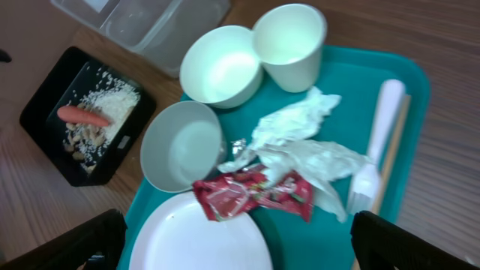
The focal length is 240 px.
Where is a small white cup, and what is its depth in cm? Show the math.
Pixel: (290, 27)
Edge pixels: (254, 48), (321, 48)
Apparent size = 321 − 254 = 67 px
Real size ≈ 7.1 cm
Distance from the camera = focal length × real size / apparent size = 240 × 7.1 / 67 = 25.4 cm
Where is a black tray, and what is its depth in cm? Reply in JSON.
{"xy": [76, 73], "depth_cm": 51.8}
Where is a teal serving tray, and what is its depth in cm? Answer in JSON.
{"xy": [309, 246], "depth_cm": 26.0}
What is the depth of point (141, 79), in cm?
44.5
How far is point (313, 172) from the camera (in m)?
0.223
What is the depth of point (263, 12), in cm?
38.8
